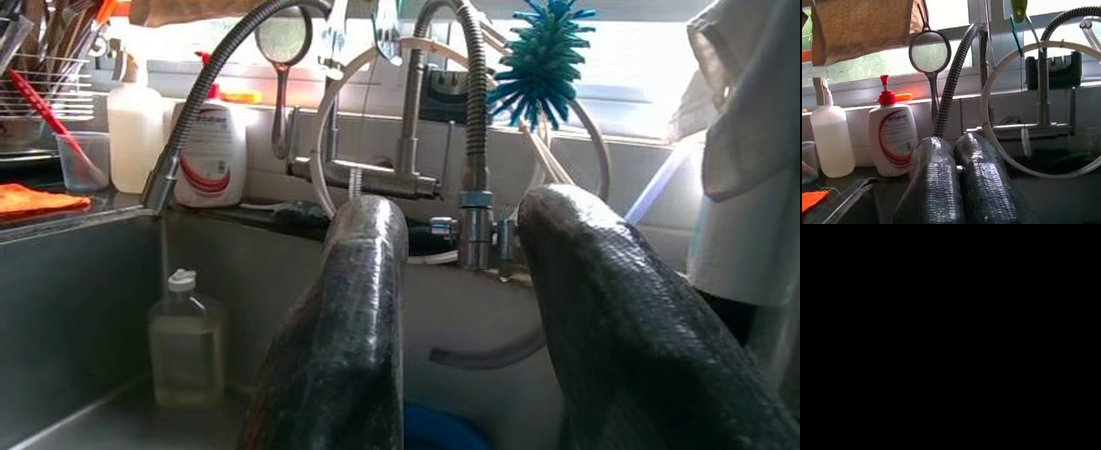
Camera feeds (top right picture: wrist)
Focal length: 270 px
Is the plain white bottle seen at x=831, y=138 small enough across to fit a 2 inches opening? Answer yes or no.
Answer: No.
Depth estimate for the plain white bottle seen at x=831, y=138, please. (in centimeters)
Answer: Around 52.6 centimeters.
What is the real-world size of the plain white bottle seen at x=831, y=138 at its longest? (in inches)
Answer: Roughly 8.0 inches at its longest.
